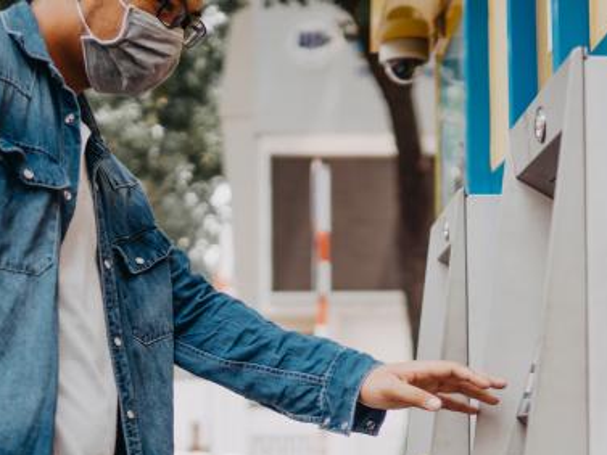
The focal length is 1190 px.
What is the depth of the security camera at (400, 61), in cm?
561.7
